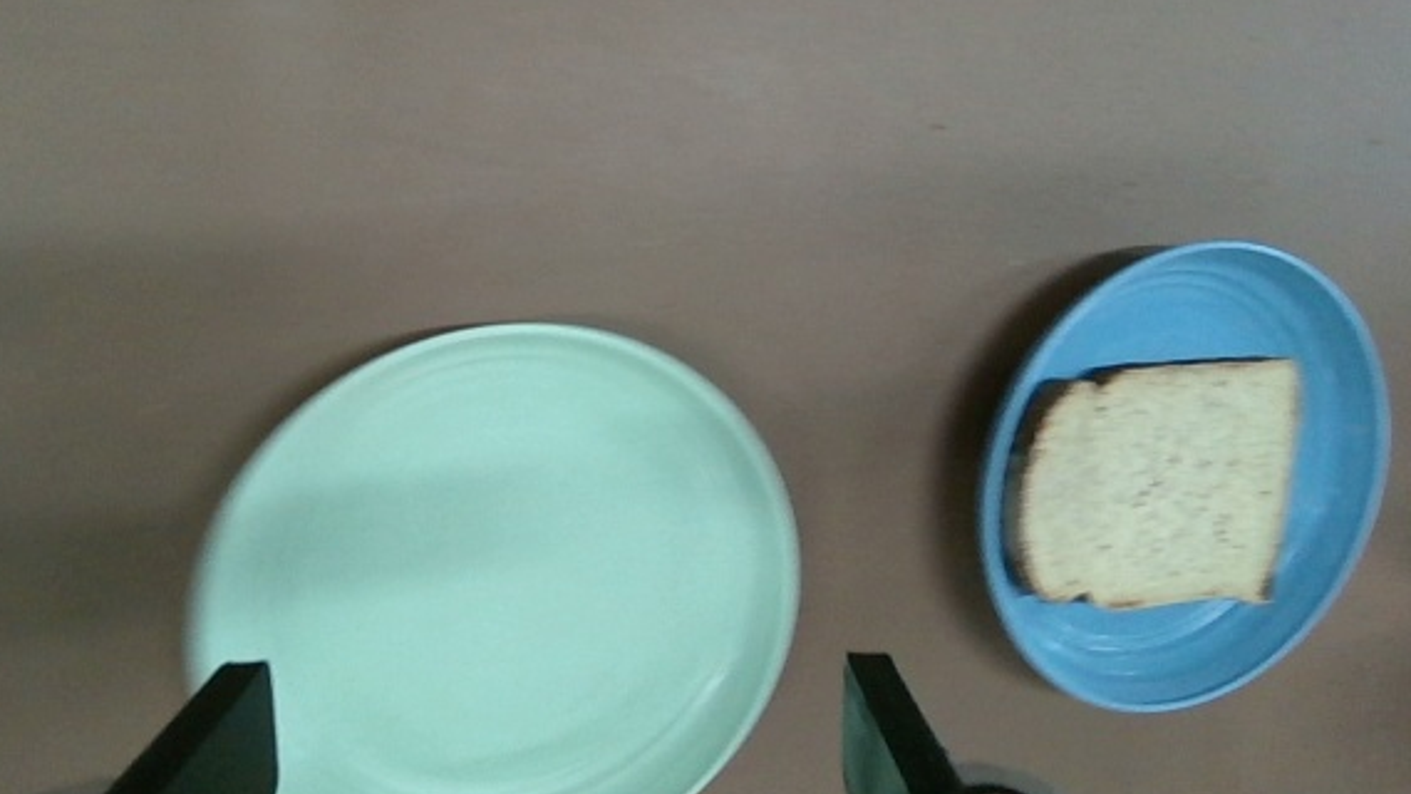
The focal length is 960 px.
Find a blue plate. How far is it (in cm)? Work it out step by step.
Position in the image: (1203, 298)
Edge pixels: (1047, 679), (1318, 272)
Apparent span = √((1318 − 1047)² + (679 − 272)²) = 489 px
True span ≈ 19.8 cm
Depth = focal length × true span / apparent span = 960 × 19.8 / 489 = 38.9 cm
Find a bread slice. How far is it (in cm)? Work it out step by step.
Position in the image: (1154, 467)
Edge pixels: (1154, 365), (1154, 604)
Apparent span = 604 − 365 = 239 px
True span ≈ 10.1 cm
Depth = focal length × true span / apparent span = 960 × 10.1 / 239 = 40.6 cm
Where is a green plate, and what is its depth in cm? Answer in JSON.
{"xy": [504, 564], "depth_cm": 33.8}
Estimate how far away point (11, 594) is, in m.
0.30
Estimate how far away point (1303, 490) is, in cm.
42.3
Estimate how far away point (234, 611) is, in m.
0.31
